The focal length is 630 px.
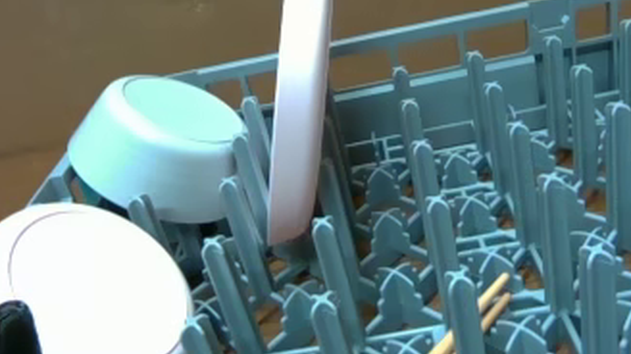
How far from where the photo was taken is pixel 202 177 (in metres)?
0.383

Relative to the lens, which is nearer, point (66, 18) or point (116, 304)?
point (116, 304)

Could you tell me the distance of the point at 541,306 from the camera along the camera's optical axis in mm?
323

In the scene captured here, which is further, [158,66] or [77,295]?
[158,66]

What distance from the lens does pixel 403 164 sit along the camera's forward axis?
0.467m

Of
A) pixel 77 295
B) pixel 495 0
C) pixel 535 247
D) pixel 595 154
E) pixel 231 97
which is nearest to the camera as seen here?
pixel 77 295

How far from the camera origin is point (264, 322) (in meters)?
0.376

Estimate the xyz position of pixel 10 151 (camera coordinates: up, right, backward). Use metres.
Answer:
(0.030, -0.334, -0.694)

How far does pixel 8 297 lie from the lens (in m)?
0.262

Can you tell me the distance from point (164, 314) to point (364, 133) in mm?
253

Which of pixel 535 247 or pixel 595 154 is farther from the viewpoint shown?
pixel 595 154

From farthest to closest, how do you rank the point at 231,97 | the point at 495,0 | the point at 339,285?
1. the point at 495,0
2. the point at 231,97
3. the point at 339,285

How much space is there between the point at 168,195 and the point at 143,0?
290 millimetres

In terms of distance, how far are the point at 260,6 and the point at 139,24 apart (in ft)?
0.399

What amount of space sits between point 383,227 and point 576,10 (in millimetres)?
219

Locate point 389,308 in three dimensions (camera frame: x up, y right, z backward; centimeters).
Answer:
(-7.0, 4.0, -34.5)

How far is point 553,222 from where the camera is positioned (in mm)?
287

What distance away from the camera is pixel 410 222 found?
409mm

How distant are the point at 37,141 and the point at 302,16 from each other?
0.489 meters

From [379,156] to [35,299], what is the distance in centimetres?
28.8

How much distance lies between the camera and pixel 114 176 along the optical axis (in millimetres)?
374

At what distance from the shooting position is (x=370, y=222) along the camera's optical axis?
0.432 m

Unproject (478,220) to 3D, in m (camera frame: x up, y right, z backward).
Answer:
(-0.026, 0.100, -0.385)
